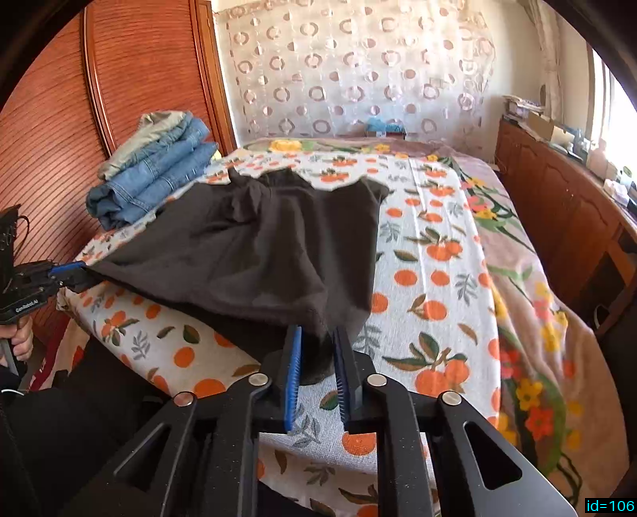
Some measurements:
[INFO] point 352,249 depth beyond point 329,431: 90 mm
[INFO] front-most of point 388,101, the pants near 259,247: the pants near 259,247
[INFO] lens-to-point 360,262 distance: 202 mm
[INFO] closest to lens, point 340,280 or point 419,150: point 340,280
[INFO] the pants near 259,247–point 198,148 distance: 359 mm
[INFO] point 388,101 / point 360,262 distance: 2060 mm
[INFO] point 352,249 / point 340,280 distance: 37 mm
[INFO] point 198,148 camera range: 425 mm
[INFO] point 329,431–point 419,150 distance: 1389 mm
